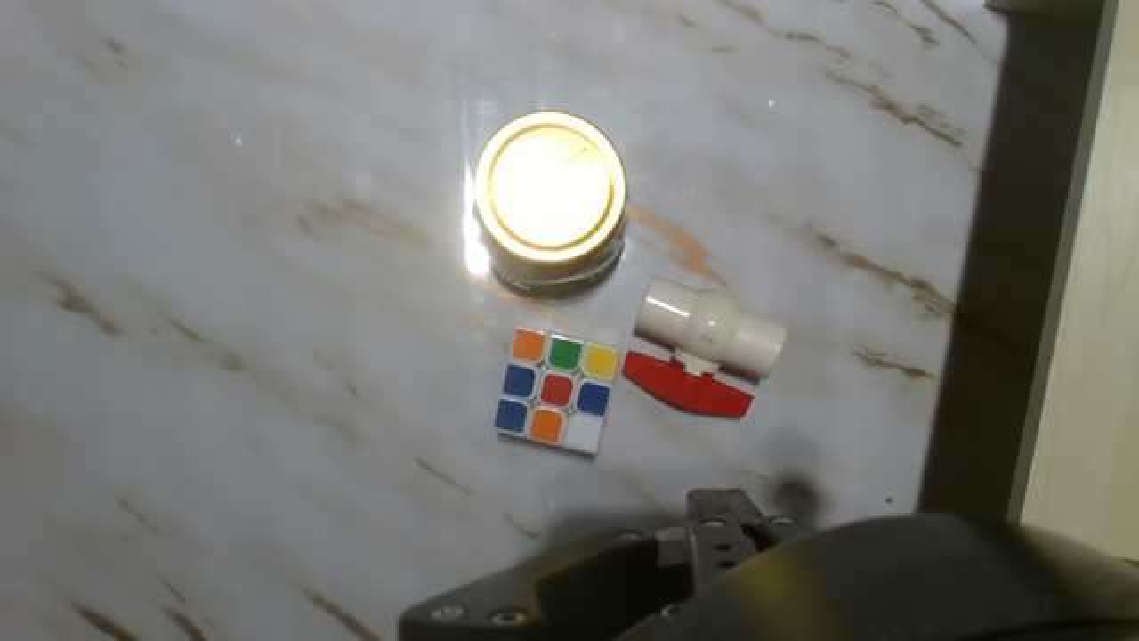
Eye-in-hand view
<question>Scrolling through this picture from its lower end, which of the gold-lidded jar seen at column 552, row 187 or the colour cube seen at column 552, row 412 do you come across first?</question>
<answer>the colour cube</answer>
<question>If the photo were rotated 90 degrees clockwise, which would be further left: the colour cube seen at column 552, row 412 or the gold-lidded jar seen at column 552, row 187?</question>
<answer>the colour cube</answer>
